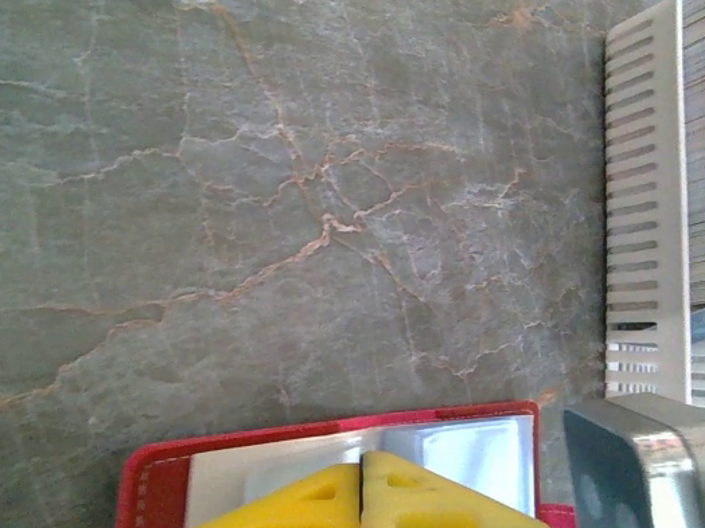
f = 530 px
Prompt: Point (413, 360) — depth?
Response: 0.172 metres

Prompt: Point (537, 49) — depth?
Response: 0.245 metres

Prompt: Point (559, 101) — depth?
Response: 0.253 metres

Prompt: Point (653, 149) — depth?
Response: 0.252 metres

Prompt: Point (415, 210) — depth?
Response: 0.180 metres

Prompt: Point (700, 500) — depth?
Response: 0.090 metres

